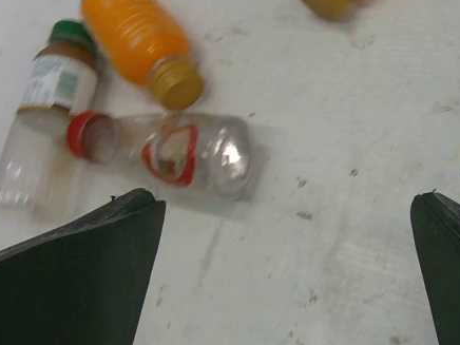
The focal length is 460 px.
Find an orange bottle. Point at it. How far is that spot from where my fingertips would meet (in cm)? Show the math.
Where the fingertips would meet: at (284, 199), depth ≈ 14.9 cm
Orange bottle: at (137, 33), depth ≈ 34.6 cm
Forward = object depth − fingertip depth = 34.6 − 14.9 = 19.7 cm
Right of the fingertips ≈ -11.5 cm
Down from the fingertips ≈ -10.1 cm
Total distance = √(forward² + right² + down²) = √(19.7² + (-11.5)² + (-10.1)²) = 24.9 cm
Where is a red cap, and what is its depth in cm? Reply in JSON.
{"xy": [81, 121], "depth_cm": 34.6}
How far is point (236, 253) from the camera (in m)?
0.313
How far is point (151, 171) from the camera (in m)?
0.299
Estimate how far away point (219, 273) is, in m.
0.310
